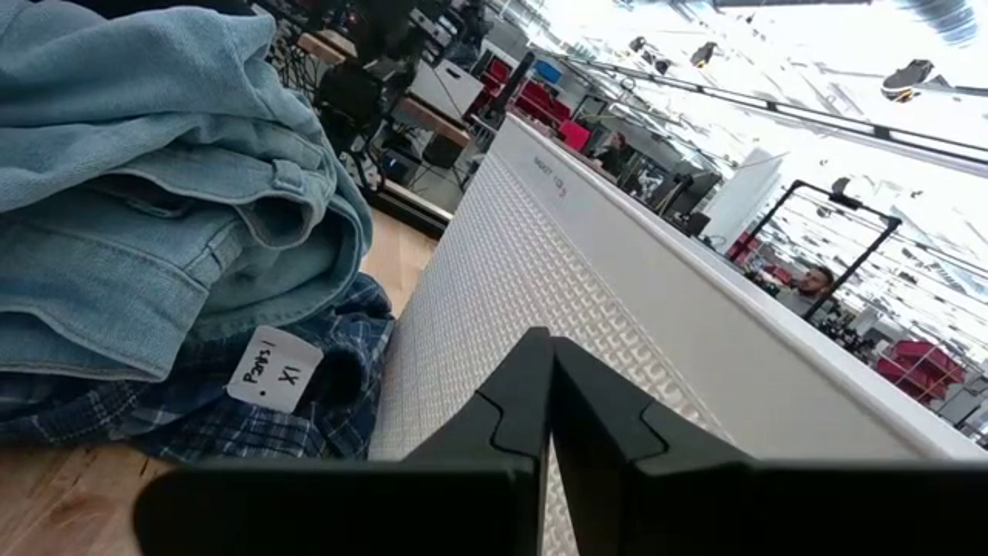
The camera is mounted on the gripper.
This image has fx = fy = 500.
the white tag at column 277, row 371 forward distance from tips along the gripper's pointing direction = 0.149 metres.
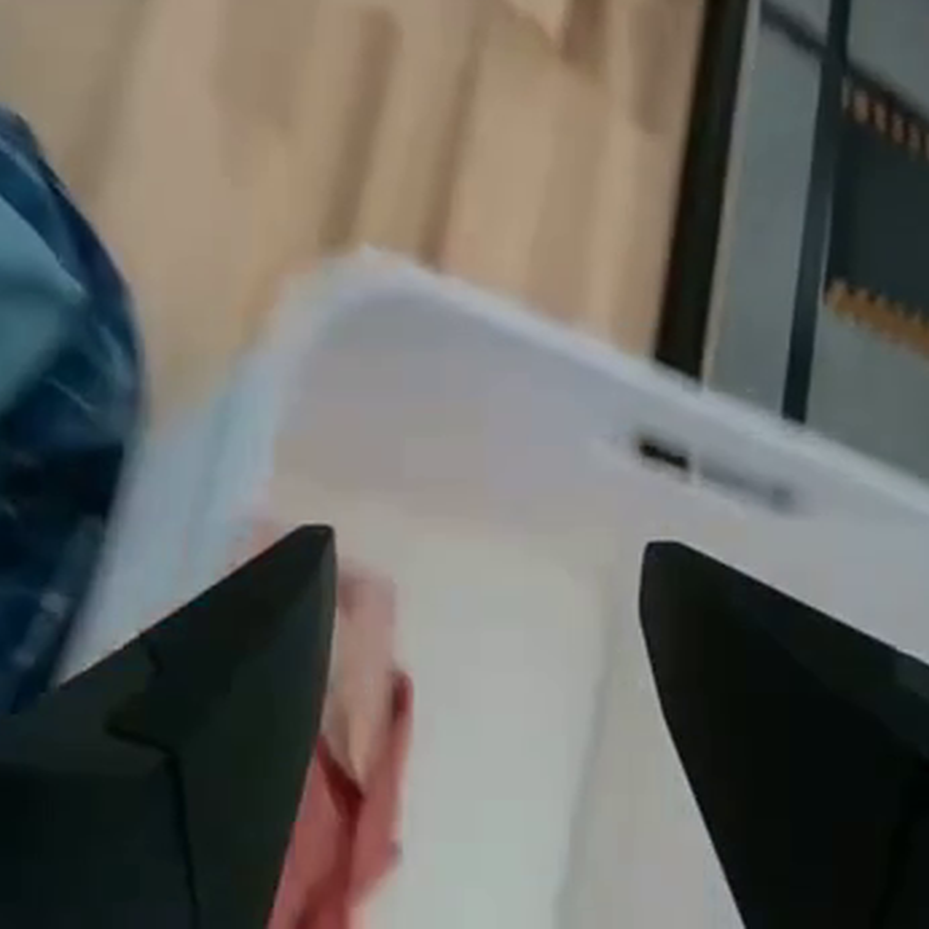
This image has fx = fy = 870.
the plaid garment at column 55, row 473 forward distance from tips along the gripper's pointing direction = 0.160 metres.
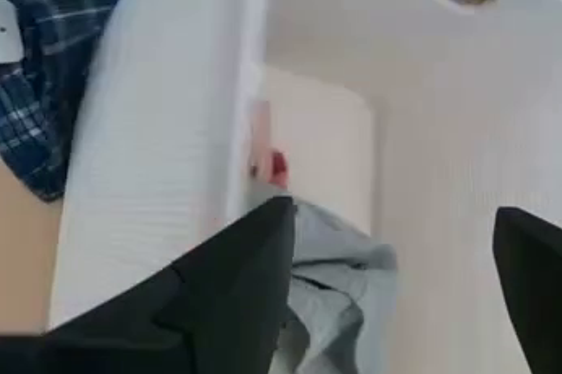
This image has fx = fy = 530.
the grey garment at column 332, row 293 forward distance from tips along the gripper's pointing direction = 0.220 metres.
